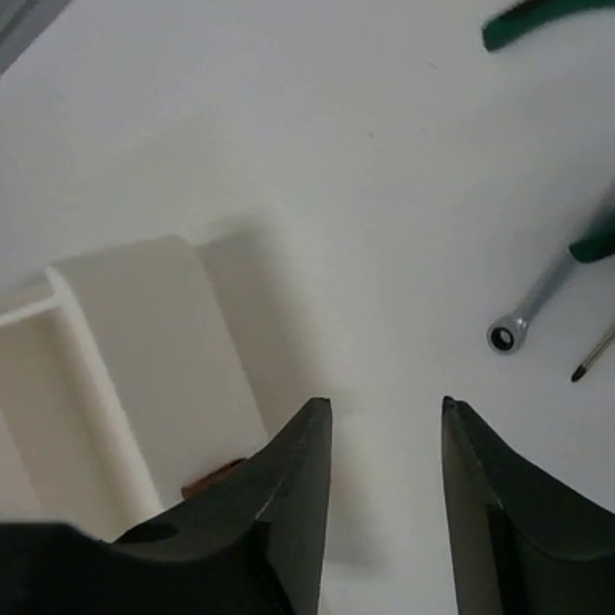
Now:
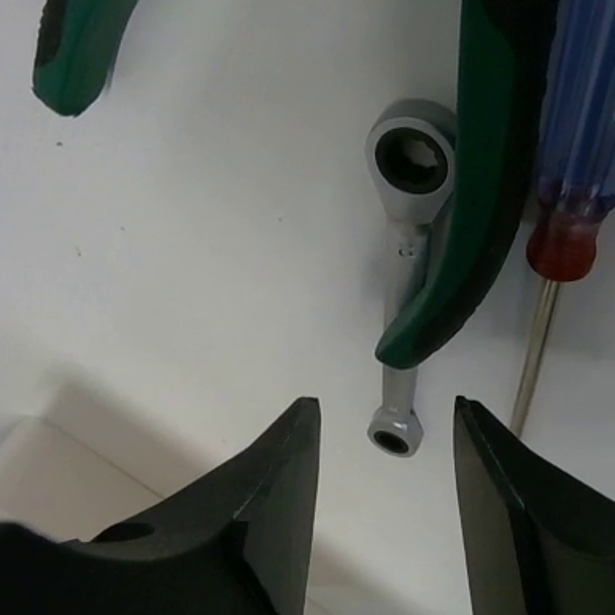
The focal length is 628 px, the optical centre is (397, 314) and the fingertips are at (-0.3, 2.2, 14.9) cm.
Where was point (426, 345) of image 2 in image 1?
[603, 251]
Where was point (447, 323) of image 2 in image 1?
out of view
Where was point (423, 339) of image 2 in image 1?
[603, 247]
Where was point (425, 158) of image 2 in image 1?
out of view
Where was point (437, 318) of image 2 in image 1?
out of view
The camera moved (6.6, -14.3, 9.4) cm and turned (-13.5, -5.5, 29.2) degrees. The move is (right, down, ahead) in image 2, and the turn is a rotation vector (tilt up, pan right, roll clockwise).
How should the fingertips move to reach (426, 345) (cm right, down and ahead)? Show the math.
Same point in image 1: (603, 251)
Lens distortion: small
With the camera's turn undone = (603, 251) rotated by (13.5, 5.5, -29.2) degrees = (584, -26)
Disparity in y = -26 - 345 = -371 px
Pixels from centre = -26 - 314 = -340 px
Depth = (focal length × move down - pixels from centre × move ahead) / disparity = (628 × (-14.3) - (-340) × 9.4) / (-371) = (-8980.4 - (-3196)) / (-371) = -5784.4 / (-371) = 15.6 cm
Right of the camera = (x - centre x) × depth / focal length = (426 - 397) × 15.6 / 628 = 0.7 cm
Down from the camera = (y - centre y) × depth / focal length = (345 - 314) × 15.6 / 628 = 0.8 cm
Offset = (right, down, depth) - fingertips = (0.7, 0.8, 15.6) - (-0.3, 2.2, 14.9) = (1.0, -1.4, 0.7) cm
Between the fingers? no
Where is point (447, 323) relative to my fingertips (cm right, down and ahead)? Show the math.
Same point in image 1: out of view, so can't triangulate
Estimated depth ≈ 14.3 cm
Right of the camera = (x - centre x) × depth / focal length = (447 - 397) × 14.3 / 628 = 1.1 cm
Down from the camera = (y - centre y) × depth / focal length = (323 - 314) × 14.3 / 628 = 0.2 cm
Offset = (right, down, depth) - fingertips = (1.1, 0.2, 14.3) - (-0.3, 2.2, 14.9) = (1.4, -2.0, -0.6) cm
Between the fingers? maybe
